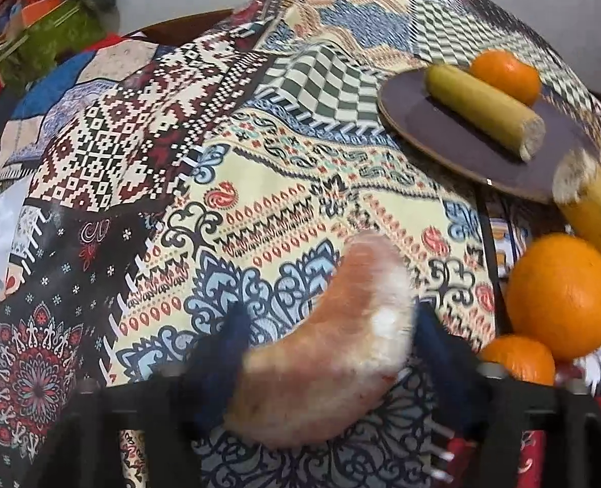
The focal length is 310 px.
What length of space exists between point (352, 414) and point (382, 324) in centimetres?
3.2

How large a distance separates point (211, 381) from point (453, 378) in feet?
0.21

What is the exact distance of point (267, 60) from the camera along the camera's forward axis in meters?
0.24

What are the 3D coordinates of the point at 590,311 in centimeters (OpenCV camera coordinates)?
(11.5, 3.0, 8.3)

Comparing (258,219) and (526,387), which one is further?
(258,219)

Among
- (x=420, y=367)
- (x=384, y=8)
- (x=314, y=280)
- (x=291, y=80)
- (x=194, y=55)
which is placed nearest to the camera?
(x=420, y=367)

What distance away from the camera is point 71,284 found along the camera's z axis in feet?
0.52

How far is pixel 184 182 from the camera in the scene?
0.14 metres

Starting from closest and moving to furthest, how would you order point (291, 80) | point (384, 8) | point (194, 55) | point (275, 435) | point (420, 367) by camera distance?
1. point (275, 435)
2. point (420, 367)
3. point (291, 80)
4. point (194, 55)
5. point (384, 8)

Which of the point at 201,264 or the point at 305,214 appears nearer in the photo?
the point at 201,264

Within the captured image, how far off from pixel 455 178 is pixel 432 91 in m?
0.09

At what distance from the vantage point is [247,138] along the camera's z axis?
0.520ft

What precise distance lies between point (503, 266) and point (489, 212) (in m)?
0.04

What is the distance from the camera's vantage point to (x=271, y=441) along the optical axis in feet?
0.29

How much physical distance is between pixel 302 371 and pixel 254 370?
0.054 ft

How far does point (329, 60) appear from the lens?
0.752 ft

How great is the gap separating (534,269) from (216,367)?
4.94 inches

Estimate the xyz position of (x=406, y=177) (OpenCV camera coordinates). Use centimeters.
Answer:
(6.0, -3.8, 16.8)

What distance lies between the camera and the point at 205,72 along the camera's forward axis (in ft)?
0.69

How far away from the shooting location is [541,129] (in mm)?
156

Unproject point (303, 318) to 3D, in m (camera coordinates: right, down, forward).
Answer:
(0.001, 0.031, 0.127)

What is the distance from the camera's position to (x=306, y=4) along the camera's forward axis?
0.29 m

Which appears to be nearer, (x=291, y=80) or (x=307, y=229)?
(x=307, y=229)
